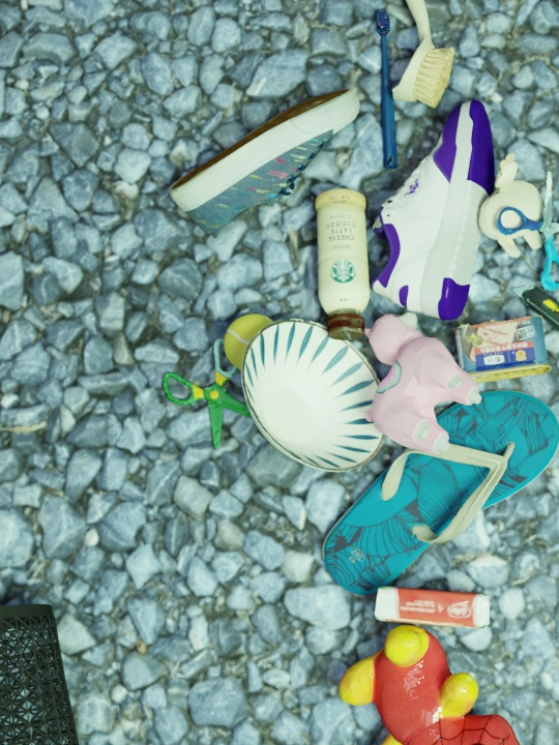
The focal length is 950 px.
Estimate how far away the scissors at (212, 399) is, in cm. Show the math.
Opposite edges: (170, 371), (219, 448)
Actual span across the view ≈ 10.2 cm
Span in pixels = √((219 − 170)² + (448 − 371)²) = 91 px
Depth = focal length × actual span ÷ span in pixels = 950 × 10.2 ÷ 91 = 106.5 cm
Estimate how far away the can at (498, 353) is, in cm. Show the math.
Opposite edges: (458, 357), (545, 345)
Actual span across the view ≈ 9.4 cm
Span in pixels = √((545 − 458)² + (357 − 345)²) = 88 px
Depth = focal length × actual span ÷ span in pixels = 950 × 9.4 ÷ 88 = 101.5 cm
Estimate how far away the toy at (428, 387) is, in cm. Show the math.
Opposite edges: (415, 317), (415, 450)
Actual span across the view ≈ 13.9 cm
Span in pixels = 450 − 317 = 133 px
Depth = focal length × actual span ÷ span in pixels = 950 × 13.9 ÷ 133 = 99.3 cm
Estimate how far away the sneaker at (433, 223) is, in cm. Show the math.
Opposite edges: (467, 100), (416, 312)
Actual span across the view ≈ 23.8 cm
Span in pixels = √((467 − 416)² + (312 − 100)²) = 218 px
Depth = focal length × actual span ÷ span in pixels = 950 × 23.8 ÷ 218 = 103.7 cm
